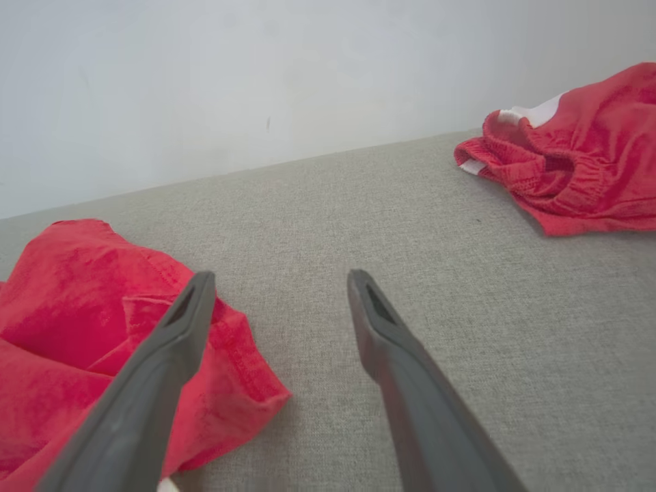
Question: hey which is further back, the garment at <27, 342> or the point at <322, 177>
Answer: point at <322, 177>

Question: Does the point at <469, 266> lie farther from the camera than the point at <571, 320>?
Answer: yes

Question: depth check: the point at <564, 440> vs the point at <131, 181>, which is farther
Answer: point at <131, 181>

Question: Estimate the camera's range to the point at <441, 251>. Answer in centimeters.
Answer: 20.9

